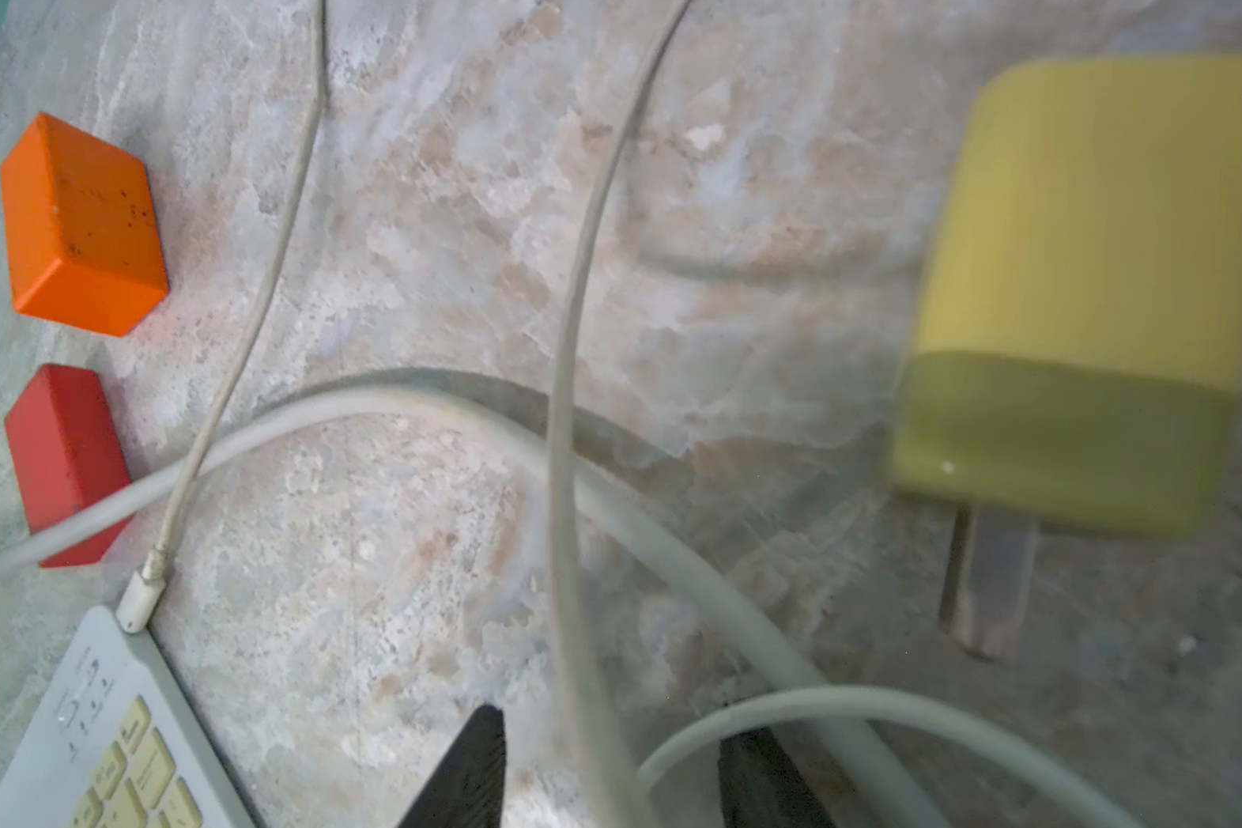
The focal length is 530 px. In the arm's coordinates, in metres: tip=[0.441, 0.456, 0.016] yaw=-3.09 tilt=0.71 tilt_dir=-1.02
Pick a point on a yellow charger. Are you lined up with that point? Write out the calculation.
Yellow charger: at (1076, 366)
Going straight down, the gripper lands at: (623, 715)
Error right in the image ≈ 0.066 m
Error up in the image ≈ 0.052 m
Image right, in the arm's axes = (cos(yaw), sin(yaw)) = (cos(-3.09), sin(-3.09)) = (-0.999, -0.052)
Image up, in the arm's axes = (-sin(yaw), cos(yaw)) = (0.052, -0.999)
Move = error right × image right + error up × image up = 0.066 × (-0.999, -0.052) + 0.052 × (0.052, -0.999) = (-0.063, -0.055) m
New position = tip + move = (0.441, 0.456) + (-0.063, -0.055) = (0.378, 0.401) m
Length of the move = √((-0.063)² + (-0.055)²) = 0.084 m
Lined up (within 0.02 m)? 0.084 ≥ 0.02, so no
